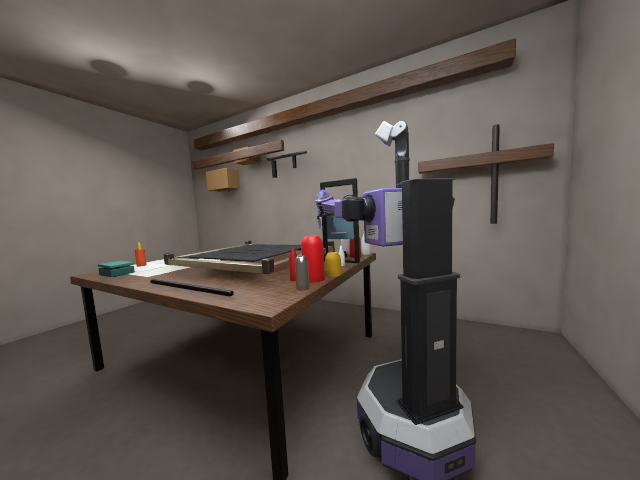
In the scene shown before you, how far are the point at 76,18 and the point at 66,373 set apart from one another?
264.4cm

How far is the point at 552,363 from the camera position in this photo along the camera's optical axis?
1.640 metres

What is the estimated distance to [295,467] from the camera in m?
1.048

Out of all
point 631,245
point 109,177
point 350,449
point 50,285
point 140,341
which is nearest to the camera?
point 350,449

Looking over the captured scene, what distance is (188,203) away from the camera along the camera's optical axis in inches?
157.41

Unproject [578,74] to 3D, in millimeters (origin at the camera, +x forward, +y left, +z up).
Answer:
(1765, -1923, 1231)

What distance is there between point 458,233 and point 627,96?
1.274 m

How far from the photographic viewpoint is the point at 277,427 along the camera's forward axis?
949 mm

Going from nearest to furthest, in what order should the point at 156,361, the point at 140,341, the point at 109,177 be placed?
1. the point at 156,361
2. the point at 140,341
3. the point at 109,177

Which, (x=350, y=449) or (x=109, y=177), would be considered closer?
(x=350, y=449)

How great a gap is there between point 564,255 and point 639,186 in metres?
0.936

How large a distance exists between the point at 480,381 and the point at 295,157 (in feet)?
8.949

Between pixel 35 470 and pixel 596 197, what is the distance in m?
3.418

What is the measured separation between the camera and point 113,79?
2.477 meters

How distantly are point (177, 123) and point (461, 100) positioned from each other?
3831 mm

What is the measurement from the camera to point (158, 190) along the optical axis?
3584 mm

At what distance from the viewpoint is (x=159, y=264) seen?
200.4 cm

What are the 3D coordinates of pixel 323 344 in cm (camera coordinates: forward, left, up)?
(203.2, -3.0, -89.5)

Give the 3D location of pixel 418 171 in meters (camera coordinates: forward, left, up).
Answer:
(2.237, -0.928, 0.646)

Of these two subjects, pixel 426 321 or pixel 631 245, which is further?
pixel 631 245

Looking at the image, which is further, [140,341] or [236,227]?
[236,227]

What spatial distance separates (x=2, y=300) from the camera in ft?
7.651

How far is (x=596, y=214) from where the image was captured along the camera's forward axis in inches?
60.78
